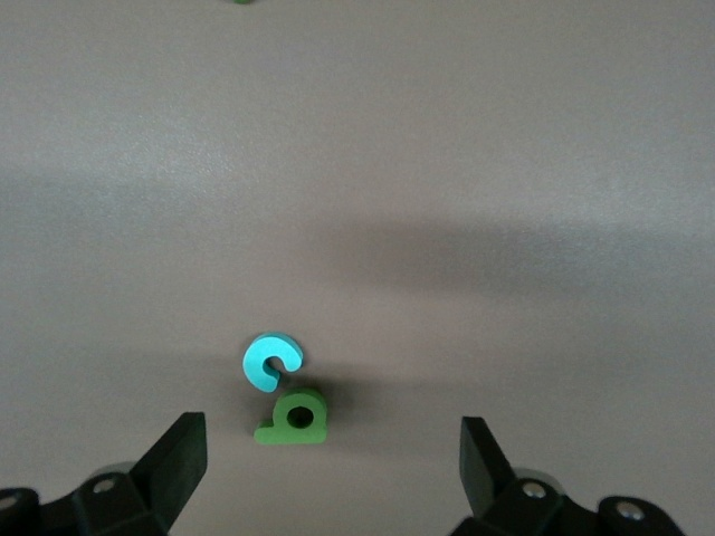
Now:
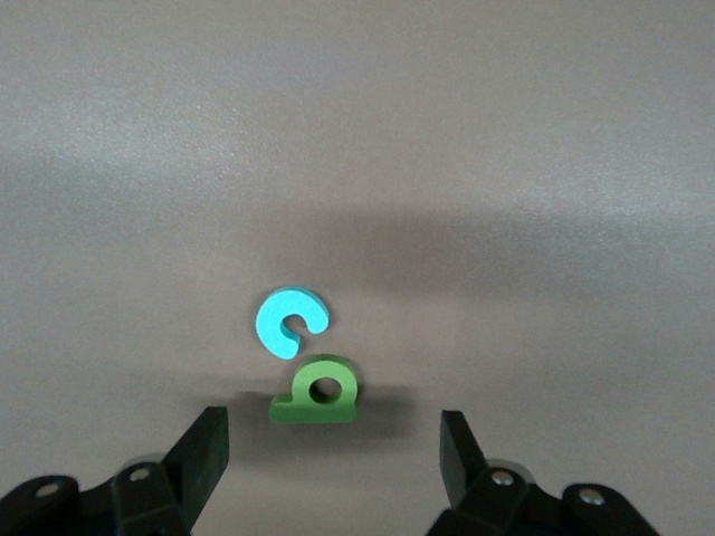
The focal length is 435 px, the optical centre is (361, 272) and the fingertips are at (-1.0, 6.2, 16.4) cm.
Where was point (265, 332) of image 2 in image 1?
[250, 369]
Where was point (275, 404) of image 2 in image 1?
[259, 429]
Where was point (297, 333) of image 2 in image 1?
[277, 370]
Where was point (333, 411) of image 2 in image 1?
[307, 434]
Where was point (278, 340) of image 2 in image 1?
[261, 376]
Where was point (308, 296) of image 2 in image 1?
[286, 342]
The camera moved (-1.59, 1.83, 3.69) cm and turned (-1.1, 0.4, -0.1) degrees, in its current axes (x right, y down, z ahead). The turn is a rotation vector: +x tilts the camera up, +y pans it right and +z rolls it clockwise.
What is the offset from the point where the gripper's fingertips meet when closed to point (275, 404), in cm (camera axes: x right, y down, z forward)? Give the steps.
In image 1: (259, 429)
Lens distortion: small
Corrected for the turn = (259, 429) rotated by (1.1, -0.4, 0.1) degrees = (256, 420)
Parallax in x = 256 - 275 = -19 px
Pixels from centre = 256 - 361 = -105 px
Depth = (focal length * move right - pixels from centre * move ahead) / parallax = (435 * (-1.59) - (-105) * 3.69) / (-19) = (-691.65 - (-387.45)) / (-19) = -304.2 / (-19) = 16.0 cm
Right of the camera = (x - centre x) * depth / focal length = (275 - 361) * 16.0 / 435 = -3.2 cm
Down from the camera = (y - centre y) * depth / focal length = (404 - 272) * 16.0 / 435 = 4.9 cm
From the fingertips = (right, down, depth) - fingertips = (-3.2, 4.9, 16.0) - (-1.0, 6.2, 16.4) = (-2.2, -1.3, -0.4) cm
Is that point where the fingertips would close? maybe
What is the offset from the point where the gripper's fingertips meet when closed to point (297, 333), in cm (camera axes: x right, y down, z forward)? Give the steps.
In image 1: (277, 370)
Lens distortion: small
Corrected for the turn = (277, 370) rotated by (1.1, -0.4, 0.1) degrees = (274, 361)
Parallax in y = 361 - 333 = 28 px
Pixels from centre = 361 - 272 = 89 px
Depth = (focal length * move down - pixels from centre * move ahead) / parallax = (435 * 1.83 - 89 * 3.69) / 28 = (796.05 - 328.41) / 28 = 467.64 / 28 = 16.7 cm
Right of the camera = (x - centre x) * depth / focal length = (297 - 361) * 16.7 / 435 = -2.5 cm
Down from the camera = (y - centre y) * depth / focal length = (333 - 272) * 16.7 / 435 = 2.3 cm
From the fingertips = (right, down, depth) - fingertips = (-2.5, 2.3, 16.7) - (-1.0, 6.2, 16.4) = (-1.5, -3.9, 0.3) cm
Is that point where the fingertips would close? no
